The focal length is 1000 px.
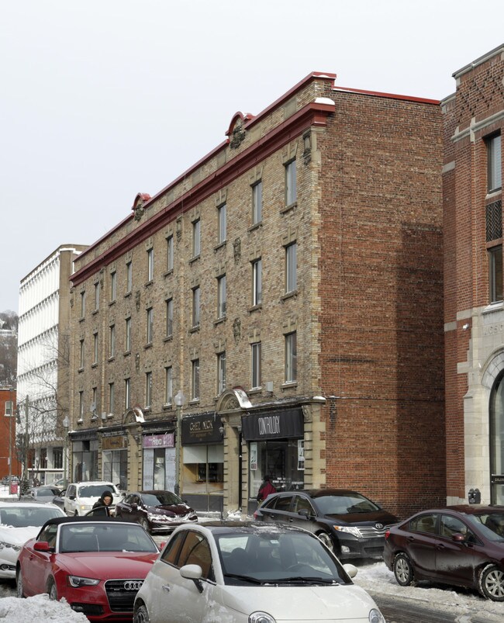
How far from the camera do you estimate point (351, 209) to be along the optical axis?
1318 inches

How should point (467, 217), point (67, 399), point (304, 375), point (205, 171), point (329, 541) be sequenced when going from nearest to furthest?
point (329, 541) → point (467, 217) → point (304, 375) → point (205, 171) → point (67, 399)

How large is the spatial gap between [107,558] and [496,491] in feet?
46.7

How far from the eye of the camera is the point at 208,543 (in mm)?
10023

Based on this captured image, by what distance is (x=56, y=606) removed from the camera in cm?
1129

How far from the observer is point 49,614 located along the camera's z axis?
10953 mm

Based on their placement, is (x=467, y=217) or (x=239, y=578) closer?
(x=239, y=578)

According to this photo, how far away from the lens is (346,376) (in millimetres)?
32844

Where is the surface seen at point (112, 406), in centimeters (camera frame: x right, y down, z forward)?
(-775, 528, 5528)

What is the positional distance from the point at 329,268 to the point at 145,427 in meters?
19.0

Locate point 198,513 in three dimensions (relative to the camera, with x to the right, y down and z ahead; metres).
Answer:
(-2.18, 8.19, 40.41)

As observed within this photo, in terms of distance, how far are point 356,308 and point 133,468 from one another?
70.8 feet

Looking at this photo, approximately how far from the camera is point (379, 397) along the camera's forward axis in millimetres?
33375

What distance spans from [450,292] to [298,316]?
276 inches

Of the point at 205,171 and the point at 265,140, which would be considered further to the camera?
the point at 205,171

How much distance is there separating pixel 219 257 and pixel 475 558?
25851 mm

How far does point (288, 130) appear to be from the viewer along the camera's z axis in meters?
34.7

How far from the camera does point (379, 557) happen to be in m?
21.7

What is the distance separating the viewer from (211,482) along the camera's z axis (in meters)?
41.5

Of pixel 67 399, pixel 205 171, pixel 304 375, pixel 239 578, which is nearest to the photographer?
pixel 239 578

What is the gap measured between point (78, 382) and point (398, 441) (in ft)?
108

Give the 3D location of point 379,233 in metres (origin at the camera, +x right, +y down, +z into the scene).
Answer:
(4.32, -2.65, 33.84)
